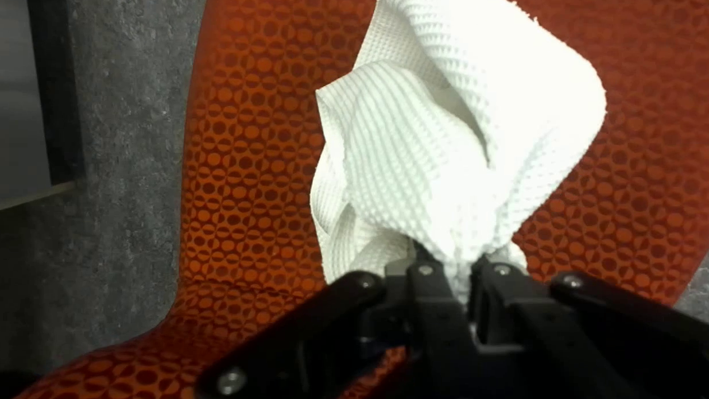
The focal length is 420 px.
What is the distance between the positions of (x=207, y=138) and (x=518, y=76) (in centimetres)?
32.7

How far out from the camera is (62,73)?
973 mm

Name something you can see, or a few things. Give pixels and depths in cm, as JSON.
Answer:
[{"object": "patterned seat", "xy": [244, 186], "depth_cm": 41.9}, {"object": "towel", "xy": [416, 147], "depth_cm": 15.9}]

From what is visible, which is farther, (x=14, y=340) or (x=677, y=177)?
(x=14, y=340)

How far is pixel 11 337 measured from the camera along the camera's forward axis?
3.918 feet

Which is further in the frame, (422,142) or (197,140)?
(197,140)

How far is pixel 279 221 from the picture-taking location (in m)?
0.430

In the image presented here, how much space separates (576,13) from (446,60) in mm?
282

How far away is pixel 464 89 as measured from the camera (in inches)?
5.93

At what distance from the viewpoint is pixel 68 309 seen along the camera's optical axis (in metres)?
1.148

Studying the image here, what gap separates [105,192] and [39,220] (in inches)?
8.42

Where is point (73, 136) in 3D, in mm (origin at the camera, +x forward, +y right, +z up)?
(1012, -668, 149)

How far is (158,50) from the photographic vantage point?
93.0 centimetres

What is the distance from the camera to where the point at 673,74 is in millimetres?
359

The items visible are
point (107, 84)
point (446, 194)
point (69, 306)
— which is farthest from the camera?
point (69, 306)

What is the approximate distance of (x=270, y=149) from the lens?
40.8 cm

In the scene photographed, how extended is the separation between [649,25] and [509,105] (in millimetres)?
308

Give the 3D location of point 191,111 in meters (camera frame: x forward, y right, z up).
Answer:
(0.409, -0.157, 0.085)
